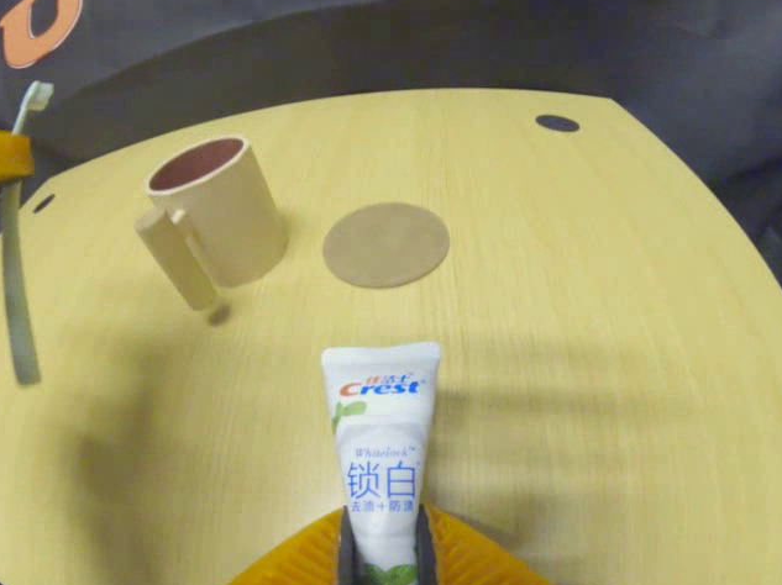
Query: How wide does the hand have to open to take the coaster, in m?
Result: Best guess: 0.093m.
